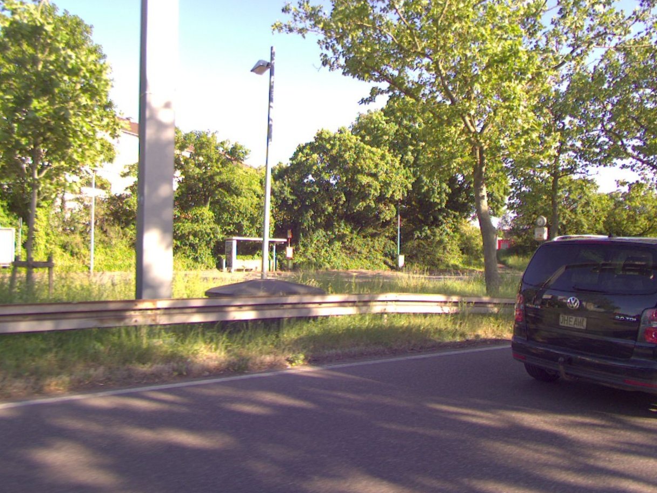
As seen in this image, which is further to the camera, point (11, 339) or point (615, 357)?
point (11, 339)

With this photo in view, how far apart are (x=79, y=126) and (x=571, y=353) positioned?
774 cm

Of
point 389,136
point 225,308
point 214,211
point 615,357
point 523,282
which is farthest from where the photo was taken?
point 389,136

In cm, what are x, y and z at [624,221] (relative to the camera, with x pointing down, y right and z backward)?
(-277, 3412, -6432)

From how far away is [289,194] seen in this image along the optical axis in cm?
3881

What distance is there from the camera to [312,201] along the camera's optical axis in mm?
39831

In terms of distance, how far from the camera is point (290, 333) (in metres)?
7.52

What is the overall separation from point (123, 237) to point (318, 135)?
16.6 metres

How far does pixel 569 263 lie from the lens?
465cm

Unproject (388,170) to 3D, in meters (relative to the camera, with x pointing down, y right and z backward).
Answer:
(-5.53, 4.49, -40.98)

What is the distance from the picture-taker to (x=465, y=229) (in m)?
56.1

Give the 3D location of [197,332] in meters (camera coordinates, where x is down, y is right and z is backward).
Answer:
(1.09, -1.73, -6.89)

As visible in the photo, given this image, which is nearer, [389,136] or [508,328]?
[508,328]

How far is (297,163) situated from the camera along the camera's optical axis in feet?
132

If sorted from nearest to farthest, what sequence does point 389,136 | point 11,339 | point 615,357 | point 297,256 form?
1. point 615,357
2. point 11,339
3. point 297,256
4. point 389,136

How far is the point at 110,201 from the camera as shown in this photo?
35905 mm

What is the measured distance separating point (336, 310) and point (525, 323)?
3.73 metres

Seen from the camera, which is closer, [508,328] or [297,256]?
[508,328]

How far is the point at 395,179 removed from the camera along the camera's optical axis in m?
39.0

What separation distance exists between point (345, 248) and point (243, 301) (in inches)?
1491

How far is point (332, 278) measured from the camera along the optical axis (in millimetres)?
14429

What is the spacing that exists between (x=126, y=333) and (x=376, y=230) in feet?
129

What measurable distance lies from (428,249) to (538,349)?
4495cm
